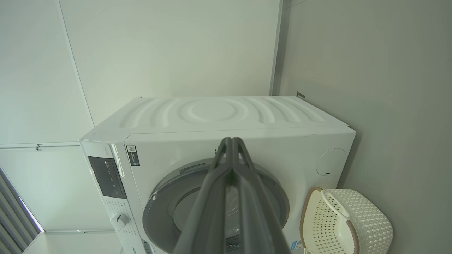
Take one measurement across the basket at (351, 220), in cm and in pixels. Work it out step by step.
Physical span ≈ 26.2 cm
Edges: (300, 220), (388, 220)
Apparent span = 388 - 300 = 88 px
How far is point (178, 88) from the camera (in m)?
1.03
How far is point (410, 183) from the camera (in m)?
0.39
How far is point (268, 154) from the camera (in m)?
0.52
